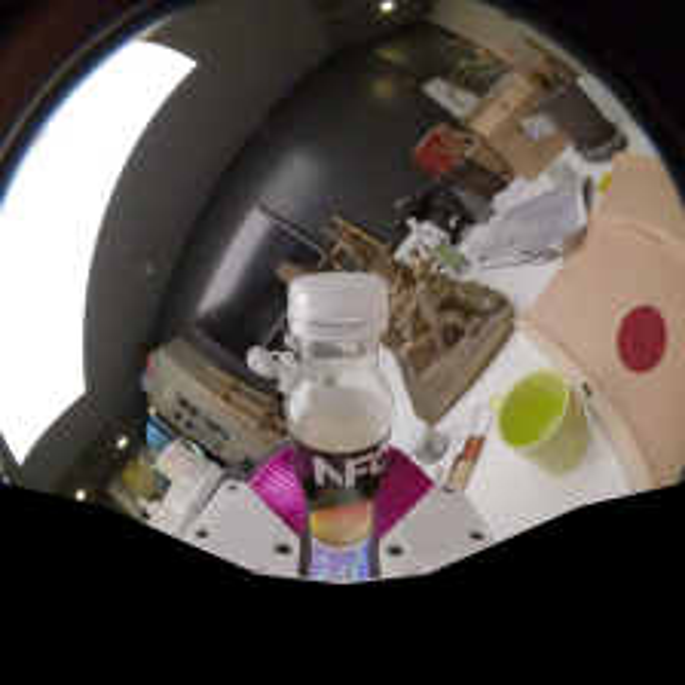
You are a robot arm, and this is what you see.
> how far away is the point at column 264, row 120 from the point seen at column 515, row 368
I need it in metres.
Roughly 3.0 m in a straight line.
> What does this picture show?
A gripper with magenta fingers holds a clear bottle in a cluttered room, with a white table, a carved ornament, a cup and cardboard boxes around it.
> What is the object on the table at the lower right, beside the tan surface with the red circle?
A yellow-green cup
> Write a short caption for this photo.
A robotic gripper holds up a bottle over a busy tabletop.
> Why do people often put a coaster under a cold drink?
It catches the water that forms on the outside of the glass, so the table doesn't get marked.
